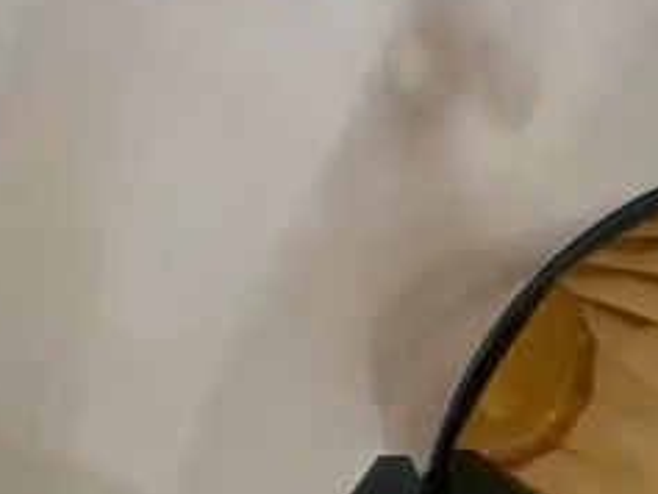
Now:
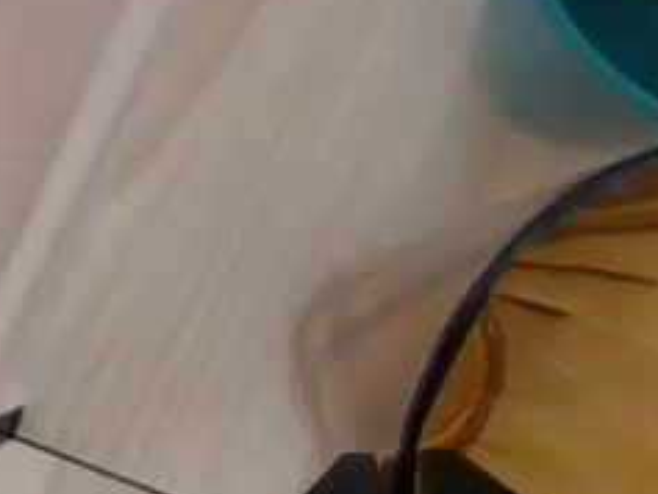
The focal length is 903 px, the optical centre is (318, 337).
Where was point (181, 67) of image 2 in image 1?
out of view
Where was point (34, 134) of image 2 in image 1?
out of view
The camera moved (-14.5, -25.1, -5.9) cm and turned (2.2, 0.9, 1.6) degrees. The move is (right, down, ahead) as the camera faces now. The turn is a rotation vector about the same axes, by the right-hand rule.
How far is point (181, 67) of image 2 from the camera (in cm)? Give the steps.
Same point in image 1: out of view, so can't triangulate
Depth by eye ≈ 26.2 cm
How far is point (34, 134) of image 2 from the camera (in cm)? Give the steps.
Same point in image 1: out of view, so can't triangulate
Depth by eye ≈ 31.0 cm
